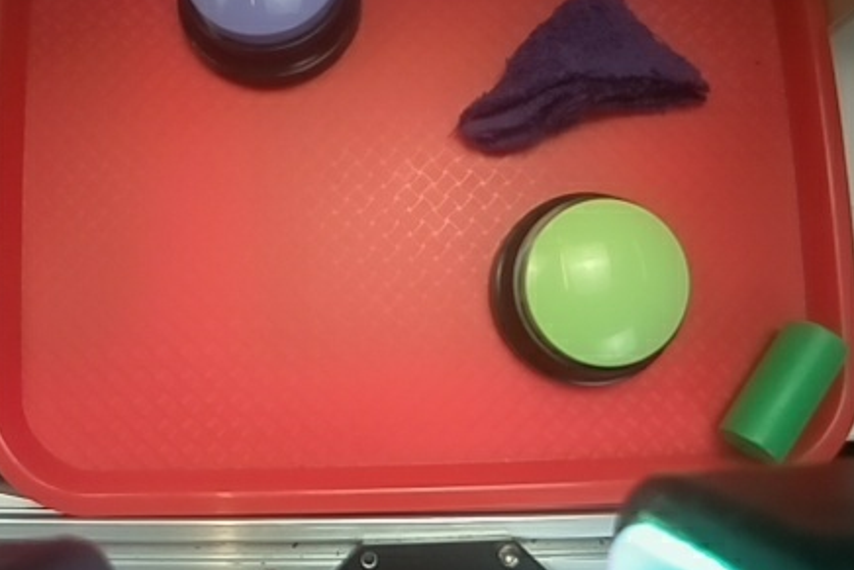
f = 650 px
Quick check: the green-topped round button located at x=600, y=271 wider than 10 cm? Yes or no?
no

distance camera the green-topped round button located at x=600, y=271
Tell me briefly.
The green-topped round button located at x=600, y=271 has a depth from the camera of 27.0 cm.

